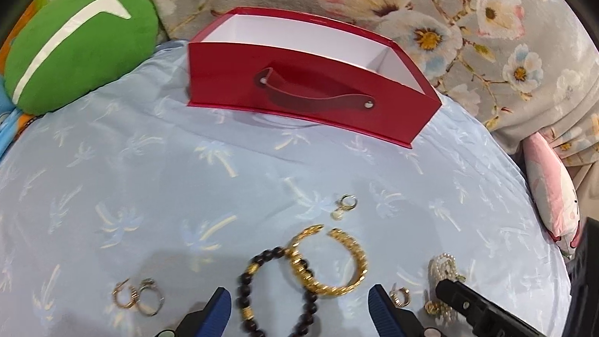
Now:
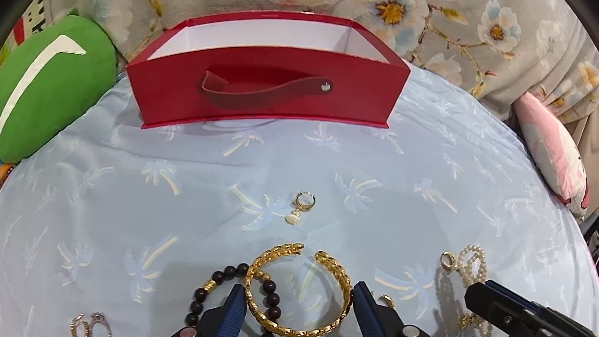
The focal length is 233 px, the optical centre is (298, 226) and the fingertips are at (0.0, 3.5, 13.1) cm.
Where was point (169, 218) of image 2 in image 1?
[228, 198]
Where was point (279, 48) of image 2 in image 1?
[335, 62]
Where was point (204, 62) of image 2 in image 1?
[265, 58]
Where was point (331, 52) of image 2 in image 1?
[381, 76]
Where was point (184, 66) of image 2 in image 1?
[247, 57]
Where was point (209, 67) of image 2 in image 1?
[271, 64]
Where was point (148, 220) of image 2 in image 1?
[205, 196]
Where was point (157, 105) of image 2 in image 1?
[212, 87]
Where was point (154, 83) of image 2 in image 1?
[213, 66]
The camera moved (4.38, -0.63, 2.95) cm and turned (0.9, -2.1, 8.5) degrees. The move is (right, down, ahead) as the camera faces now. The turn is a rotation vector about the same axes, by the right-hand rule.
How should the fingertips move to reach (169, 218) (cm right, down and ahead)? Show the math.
Match in image 1: (228, 198)
Lens distortion: too large to triangulate
Estimated depth: about 15.7 cm
Right of the camera: about -9.7 cm
Down from the camera: about -0.6 cm
From the fingertips = (right, down, depth) - fingertips = (-9.7, -0.6, 15.7) - (0.0, 3.5, 13.1) = (-9.7, -4.1, 2.6) cm
Between the fingers? no
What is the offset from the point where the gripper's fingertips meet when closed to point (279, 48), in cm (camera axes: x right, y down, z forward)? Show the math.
Match in image 1: (335, 62)
Lens distortion: too large to triangulate
Estimated depth: about 17.9 cm
Right of the camera: about -1.9 cm
Down from the camera: about -17.4 cm
From the fingertips = (right, down, depth) - fingertips = (-1.9, -17.4, 17.9) - (0.0, 3.5, 13.1) = (-1.9, -20.9, 4.8) cm
Between the fingers? no
